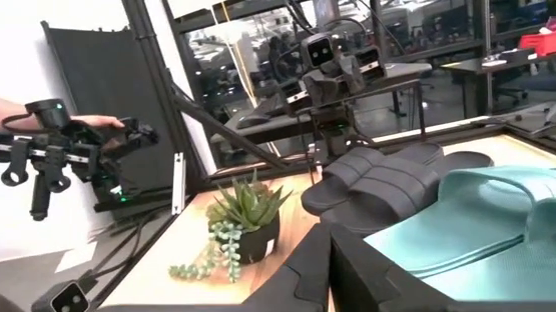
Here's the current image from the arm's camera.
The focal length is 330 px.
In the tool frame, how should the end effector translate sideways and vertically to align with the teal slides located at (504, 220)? Right: 17.7 cm, down: 8.3 cm
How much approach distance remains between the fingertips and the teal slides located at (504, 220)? 17.1 cm
